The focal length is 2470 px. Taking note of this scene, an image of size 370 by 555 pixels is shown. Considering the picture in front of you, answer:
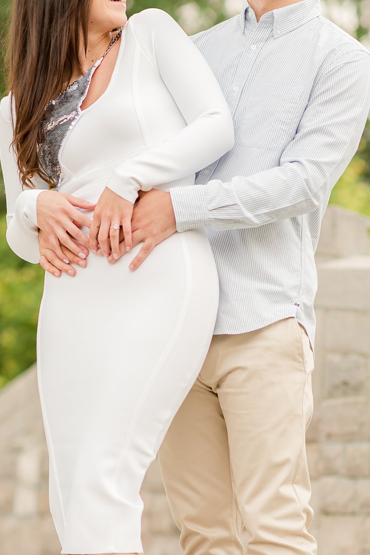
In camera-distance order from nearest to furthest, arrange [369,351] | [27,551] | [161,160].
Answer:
[161,160] < [369,351] < [27,551]

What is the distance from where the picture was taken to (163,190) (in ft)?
17.8

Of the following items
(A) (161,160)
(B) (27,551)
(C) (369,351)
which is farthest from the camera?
(B) (27,551)

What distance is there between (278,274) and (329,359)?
492 centimetres

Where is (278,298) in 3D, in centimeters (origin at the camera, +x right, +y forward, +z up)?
(21, 563, -5)

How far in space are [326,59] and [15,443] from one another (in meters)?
10.1

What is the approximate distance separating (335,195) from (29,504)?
3.21 metres

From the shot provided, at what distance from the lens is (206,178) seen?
5.83 metres

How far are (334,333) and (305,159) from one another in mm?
5087

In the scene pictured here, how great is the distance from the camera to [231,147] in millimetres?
5623

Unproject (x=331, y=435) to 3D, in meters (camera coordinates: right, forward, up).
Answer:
(0.62, 10.48, -0.67)

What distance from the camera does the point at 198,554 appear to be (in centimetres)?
587

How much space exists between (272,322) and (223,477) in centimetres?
48

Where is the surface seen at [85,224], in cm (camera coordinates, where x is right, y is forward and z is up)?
(-22, 545, 12)

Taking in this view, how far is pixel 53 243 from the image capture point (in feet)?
17.9

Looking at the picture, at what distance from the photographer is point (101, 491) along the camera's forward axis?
5.23 m

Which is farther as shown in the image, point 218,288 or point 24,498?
point 24,498

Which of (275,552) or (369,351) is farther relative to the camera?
(369,351)

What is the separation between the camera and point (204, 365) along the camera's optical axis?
5755 millimetres

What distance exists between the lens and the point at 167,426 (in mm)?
5425

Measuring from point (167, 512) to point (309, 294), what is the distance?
703 cm

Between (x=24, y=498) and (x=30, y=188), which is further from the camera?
(x=24, y=498)

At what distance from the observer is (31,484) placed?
601 inches
